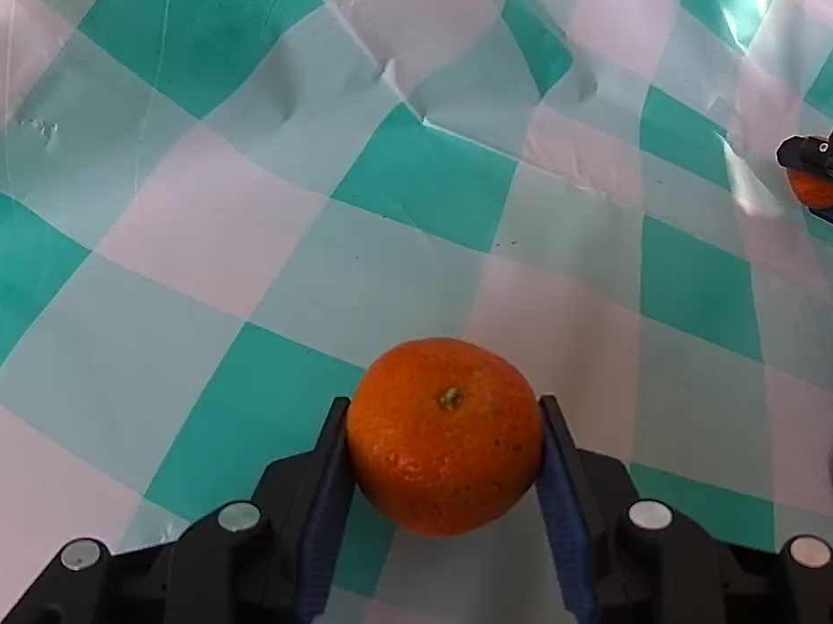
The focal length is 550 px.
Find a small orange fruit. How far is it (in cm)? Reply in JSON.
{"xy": [442, 418], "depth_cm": 9.6}
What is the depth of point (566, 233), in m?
0.20
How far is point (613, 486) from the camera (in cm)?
8.7
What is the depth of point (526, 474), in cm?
9.9
